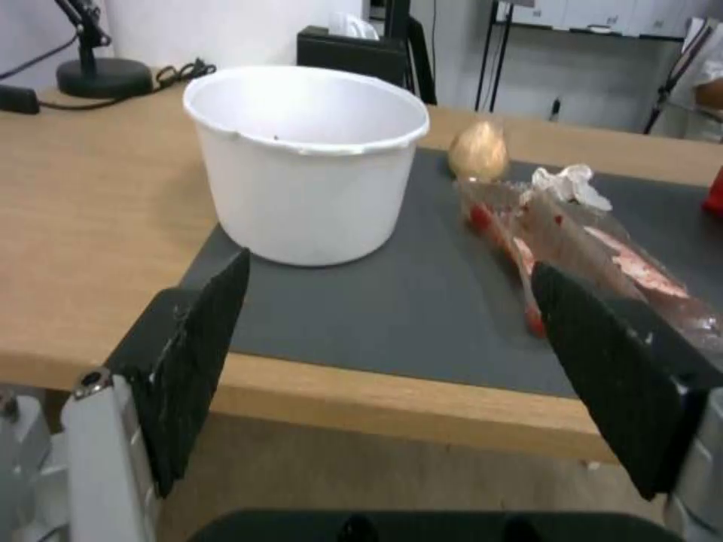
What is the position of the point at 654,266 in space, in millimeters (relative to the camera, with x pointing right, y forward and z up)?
(282, 350, 6)

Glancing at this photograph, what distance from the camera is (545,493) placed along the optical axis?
1.138m

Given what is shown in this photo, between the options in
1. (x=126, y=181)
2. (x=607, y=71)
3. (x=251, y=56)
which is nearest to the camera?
(x=126, y=181)

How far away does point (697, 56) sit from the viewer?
170.8cm

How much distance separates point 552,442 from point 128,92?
0.705 meters

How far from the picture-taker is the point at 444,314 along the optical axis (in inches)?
11.94

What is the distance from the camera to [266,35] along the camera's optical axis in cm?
80.1

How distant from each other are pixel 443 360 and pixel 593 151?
574 millimetres

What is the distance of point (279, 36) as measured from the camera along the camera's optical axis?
0.802 metres

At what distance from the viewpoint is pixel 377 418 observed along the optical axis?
24.6 centimetres

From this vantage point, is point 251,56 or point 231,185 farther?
point 251,56

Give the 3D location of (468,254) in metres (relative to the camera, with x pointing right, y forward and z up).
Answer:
(0.108, 0.369, 0.015)

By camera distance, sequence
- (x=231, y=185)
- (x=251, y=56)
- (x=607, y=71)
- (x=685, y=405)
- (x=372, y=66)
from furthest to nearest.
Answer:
(x=607, y=71)
(x=251, y=56)
(x=372, y=66)
(x=231, y=185)
(x=685, y=405)

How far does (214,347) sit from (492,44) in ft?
10.154

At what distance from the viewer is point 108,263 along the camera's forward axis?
313 millimetres

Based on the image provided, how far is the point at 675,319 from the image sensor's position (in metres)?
0.304

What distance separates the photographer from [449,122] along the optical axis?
698 mm

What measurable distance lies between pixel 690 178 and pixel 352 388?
26.32 inches

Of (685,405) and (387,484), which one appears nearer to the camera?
(685,405)

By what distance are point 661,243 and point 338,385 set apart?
0.400 meters

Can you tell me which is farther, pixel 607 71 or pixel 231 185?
pixel 607 71

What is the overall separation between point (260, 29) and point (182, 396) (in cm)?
84.5

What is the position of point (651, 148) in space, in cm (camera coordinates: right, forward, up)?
(56.8, 70.9, 18.6)
